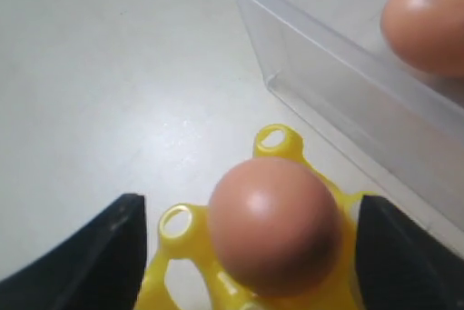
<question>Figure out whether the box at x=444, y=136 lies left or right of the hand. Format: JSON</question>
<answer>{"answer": "right"}</answer>
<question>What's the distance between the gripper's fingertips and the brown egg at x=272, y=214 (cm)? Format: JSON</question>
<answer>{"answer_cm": 0.7}</answer>
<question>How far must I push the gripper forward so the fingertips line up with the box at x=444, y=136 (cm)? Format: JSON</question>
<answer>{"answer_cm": 1.8}</answer>
